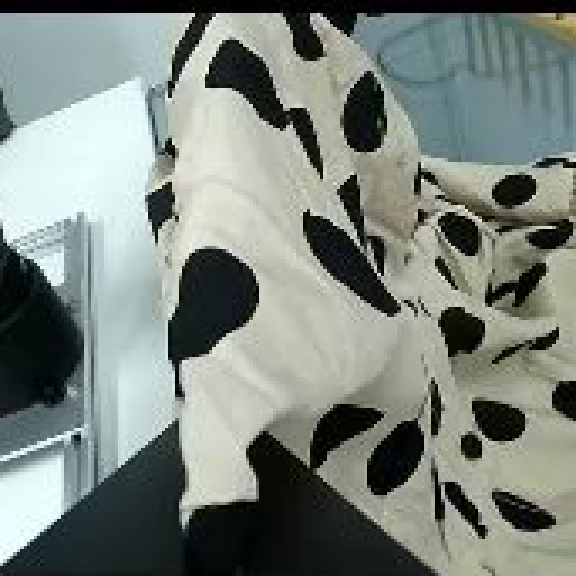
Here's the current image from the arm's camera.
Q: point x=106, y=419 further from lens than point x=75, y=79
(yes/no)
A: no
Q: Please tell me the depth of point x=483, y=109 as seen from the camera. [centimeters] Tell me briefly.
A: I'd estimate 71.5 centimeters.
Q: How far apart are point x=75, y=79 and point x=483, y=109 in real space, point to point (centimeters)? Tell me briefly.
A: roughly 58.5 centimeters
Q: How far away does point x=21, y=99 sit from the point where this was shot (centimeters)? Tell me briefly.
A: 104.9 centimeters from the camera.
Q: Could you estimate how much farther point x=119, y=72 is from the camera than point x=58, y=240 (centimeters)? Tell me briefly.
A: About 29.3 centimeters.
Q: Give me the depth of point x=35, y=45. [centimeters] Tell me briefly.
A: Close to 101.4 centimeters.
